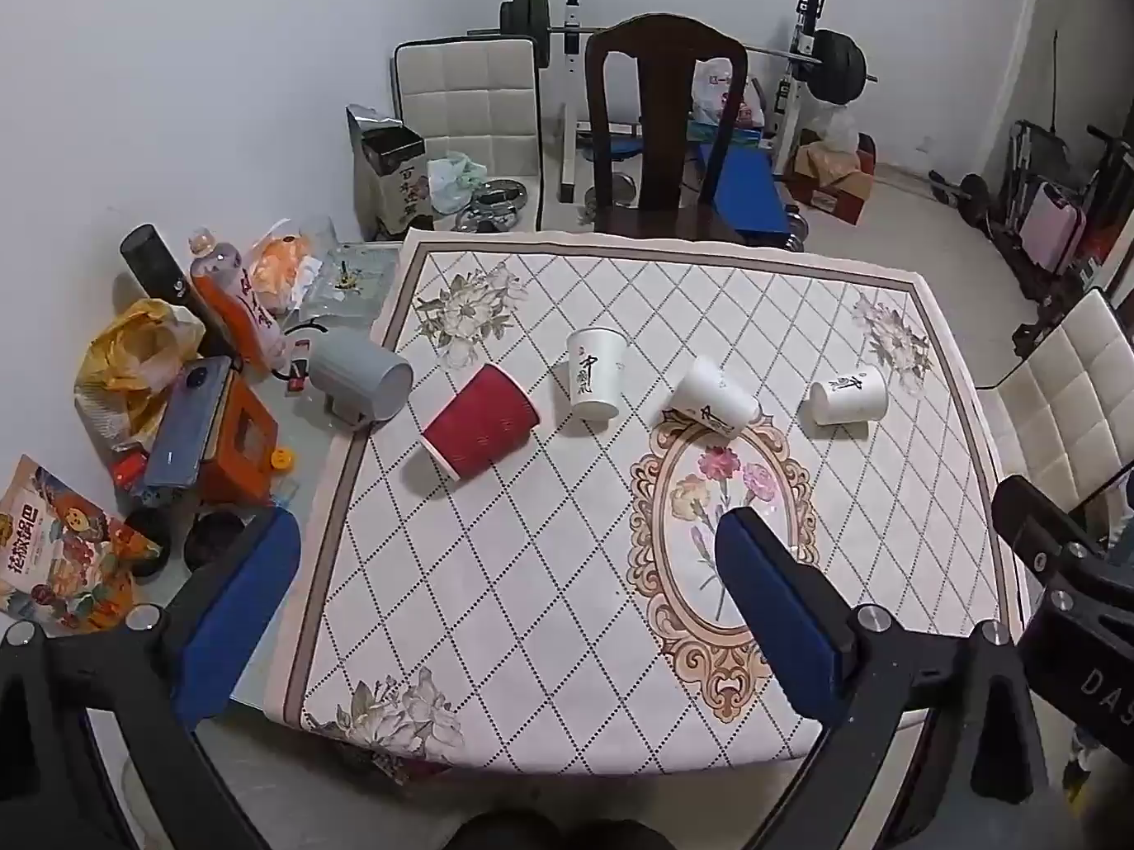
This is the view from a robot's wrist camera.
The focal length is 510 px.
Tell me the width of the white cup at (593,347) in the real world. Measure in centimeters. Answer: Best guess: 5.7 centimetres.
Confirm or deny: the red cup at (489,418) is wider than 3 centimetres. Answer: yep
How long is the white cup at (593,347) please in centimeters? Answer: I'd put the white cup at (593,347) at 10.1 centimetres.
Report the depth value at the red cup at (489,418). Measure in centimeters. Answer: Maybe 49.7 centimetres.
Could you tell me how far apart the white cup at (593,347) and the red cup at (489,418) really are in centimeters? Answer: Looks like 14.0 centimetres.
